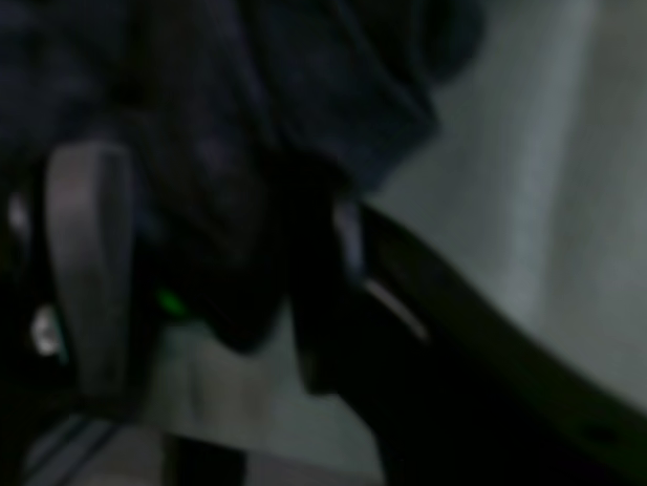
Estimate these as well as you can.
distance from camera to the spot at (x=616, y=318)? (Unit: metres) 0.152
Any idea how far the spot at (x=470, y=166) is from the spot at (x=556, y=215)? (Unit: metres) 0.023
Estimate the camera's range to the spot at (x=556, y=215). (Unit: metres) 0.150
the depth at the spot at (x=482, y=169)? (Unit: metres) 0.150
The spot at (x=629, y=146) closer than 0.2 m to the lens? True or false? true
Is the spot at (x=470, y=166) in front of the spot at (x=237, y=44), as seen from the camera? True or false? false
Tell me the distance from the viewpoint to the spot at (x=577, y=201). (Unit: metres) 0.150
